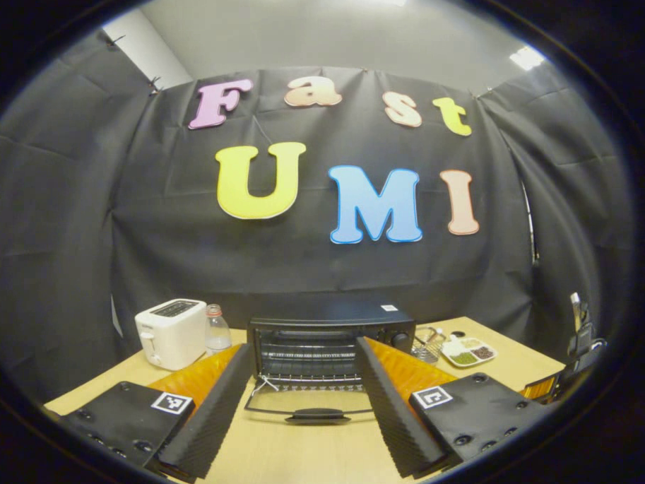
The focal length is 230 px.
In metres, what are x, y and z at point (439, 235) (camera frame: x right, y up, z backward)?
(0.487, 0.030, -0.852)

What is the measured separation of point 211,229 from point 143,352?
551 millimetres

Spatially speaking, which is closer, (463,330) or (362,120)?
(463,330)

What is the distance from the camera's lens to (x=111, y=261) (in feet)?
2.102

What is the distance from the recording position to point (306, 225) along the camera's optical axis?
793mm

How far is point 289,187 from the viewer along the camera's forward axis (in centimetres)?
78.6

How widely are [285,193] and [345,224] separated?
9.70 inches

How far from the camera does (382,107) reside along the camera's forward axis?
850 millimetres

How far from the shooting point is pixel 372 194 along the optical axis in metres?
0.829

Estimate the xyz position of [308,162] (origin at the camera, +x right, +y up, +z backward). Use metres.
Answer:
(-0.047, 0.341, -0.801)

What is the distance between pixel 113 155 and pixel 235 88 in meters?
0.708

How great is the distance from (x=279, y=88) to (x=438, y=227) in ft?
3.293

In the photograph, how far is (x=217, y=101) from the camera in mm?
810

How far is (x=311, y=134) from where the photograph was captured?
31.80 inches

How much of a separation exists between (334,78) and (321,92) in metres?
0.153

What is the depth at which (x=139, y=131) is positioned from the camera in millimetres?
737

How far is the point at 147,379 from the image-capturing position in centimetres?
31.7

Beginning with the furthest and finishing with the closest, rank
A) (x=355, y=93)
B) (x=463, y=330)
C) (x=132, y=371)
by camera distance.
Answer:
1. (x=355, y=93)
2. (x=463, y=330)
3. (x=132, y=371)

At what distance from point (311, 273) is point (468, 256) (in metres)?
0.706

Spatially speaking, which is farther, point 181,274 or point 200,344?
point 181,274

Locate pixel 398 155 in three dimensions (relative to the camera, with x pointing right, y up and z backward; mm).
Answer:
(329, 409, -857)

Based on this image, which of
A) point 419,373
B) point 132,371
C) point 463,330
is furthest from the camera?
point 463,330

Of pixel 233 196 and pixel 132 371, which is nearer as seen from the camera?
pixel 132 371
